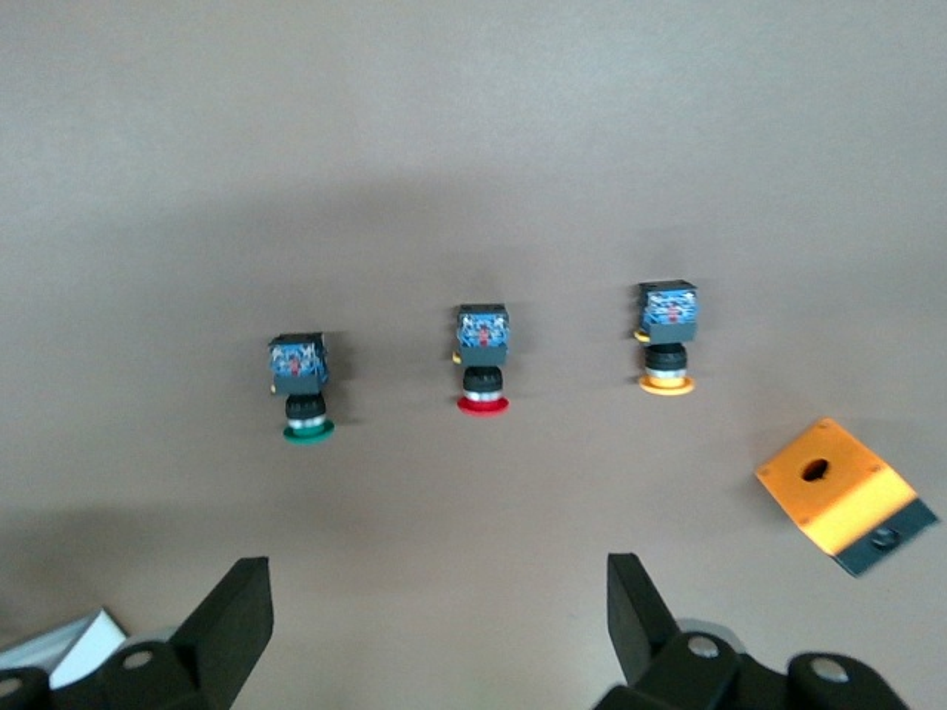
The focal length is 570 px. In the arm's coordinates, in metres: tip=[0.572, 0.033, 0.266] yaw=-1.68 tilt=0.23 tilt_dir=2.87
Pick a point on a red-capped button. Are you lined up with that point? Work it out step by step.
Red-capped button: pixel (481, 363)
Spot straight below the gripper: (470, 323)
Offset right in the image ≈ 0.008 m
Offset up in the image ≈ -0.028 m
Image right, in the arm's axes = (cos(yaw), sin(yaw)) = (cos(-1.68), sin(-1.68)) = (-0.109, -0.994)
Image up, in the arm's axes = (-sin(yaw), cos(yaw)) = (0.994, -0.109)
Move = offset right × image right + offset up × image up = 0.008 × (-0.109, -0.994) + (-0.028) × (0.994, -0.109) = (-0.029, -0.005) m
Goal = tip + move = (0.572, 0.033) + (-0.029, -0.005) = (0.543, 0.028) m
Length of the move = √((-0.029)² + (-0.005)²) = 0.029 m
Lined up (within 0.02 m)? 0.029 ≥ 0.02, so no
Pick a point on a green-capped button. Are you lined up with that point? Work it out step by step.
Green-capped button: pixel (305, 389)
Spot straight below the gripper: (470, 323)
Offset right in the image ≈ -0.118 m
Offset up in the image ≈ -0.047 m
Image right, in the arm's axes = (cos(yaw), sin(yaw)) = (cos(-1.68), sin(-1.68)) = (-0.109, -0.994)
Image up, in the arm's axes = (-sin(yaw), cos(yaw)) = (0.994, -0.109)
Move = offset right × image right + offset up × image up = -0.118 × (-0.109, -0.994) + (-0.047) × (0.994, -0.109) = (-0.034, 0.122) m
Goal = tip + move = (0.572, 0.033) + (-0.034, 0.122) = (0.538, 0.155) m
Length of the move = √((-0.034)² + 0.122²) = 0.127 m
Lined up (within 0.02 m)? 0.127 ≥ 0.02, so no
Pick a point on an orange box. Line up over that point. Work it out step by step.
Orange box: pixel (844, 496)
Spot straight below the gripper: (470, 323)
Offset right in the image ≈ 0.257 m
Offset up in the image ≈ -0.113 m
Image right, in the arm's axes = (cos(yaw), sin(yaw)) = (cos(-1.68), sin(-1.68)) = (-0.109, -0.994)
Image up, in the arm's axes = (-sin(yaw), cos(yaw)) = (0.994, -0.109)
Move = offset right × image right + offset up × image up = 0.257 × (-0.109, -0.994) + (-0.113) × (0.994, -0.109) = (-0.140, -0.243) m
Goal = tip + move = (0.572, 0.033) + (-0.140, -0.243) = (0.432, -0.210) m
Length of the move = √((-0.140)² + (-0.243)²) = 0.280 m
Lined up before the move (within 0.02 m)? 0.280 ≥ 0.02, so no
